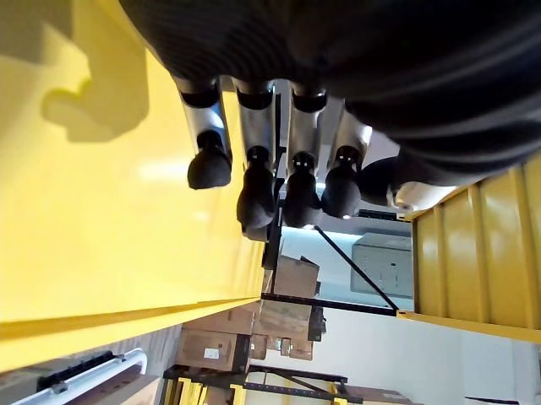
Input: Is point x=271, y=264 or is point x=198, y=67 the farther one from the camera?
Output: point x=271, y=264
Input: Which of these two is further from the camera: point x=52, y=220, point x=204, y=197?
Output: point x=204, y=197
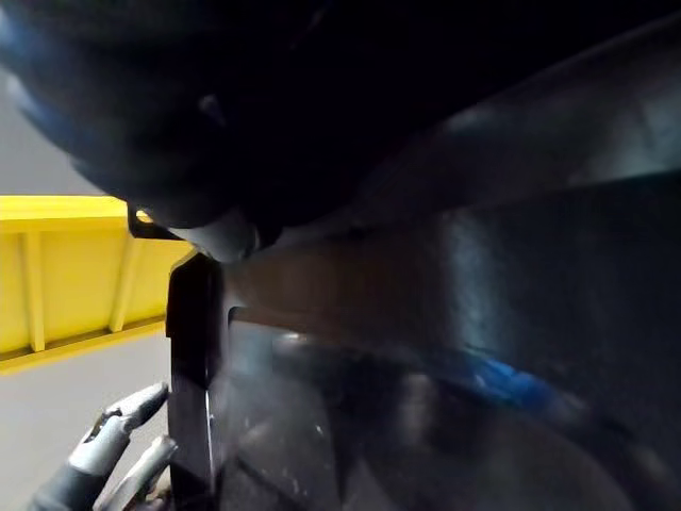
Input: Which of these two is further from the camera: point x=96, y=75, point x=516, y=258?
Output: point x=516, y=258
